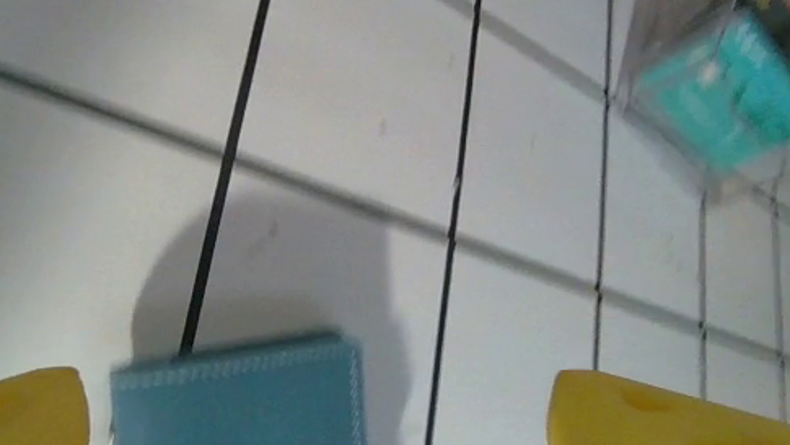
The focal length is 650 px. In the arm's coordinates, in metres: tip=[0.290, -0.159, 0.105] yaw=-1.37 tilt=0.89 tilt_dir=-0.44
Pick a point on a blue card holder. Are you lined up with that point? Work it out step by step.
Blue card holder: pixel (237, 439)
Where the gripper would land if it went straight down: (111, 359)
Error right in the image ≈ 0.031 m
Error up in the image ≈ -0.021 m
Image right, in the arm's axes = (cos(yaw), sin(yaw)) = (cos(-1.37), sin(-1.37)) = (0.199, -0.980)
Image up, in the arm's axes = (-sin(yaw), cos(yaw)) = (0.980, 0.199)
Move = error right * image right + error up * image up = 0.031 * (0.199, -0.980) + (-0.021) * (0.980, 0.199) = (-0.014, -0.035) m
Goal = tip + move = (0.290, -0.159) + (-0.014, -0.035) = (0.276, -0.194) m
Distance to move = sqrt((-0.014)^2 + (-0.035)^2) = 0.038 m
Lined up (within 0.02 m)? 0.038 >= 0.02, so no
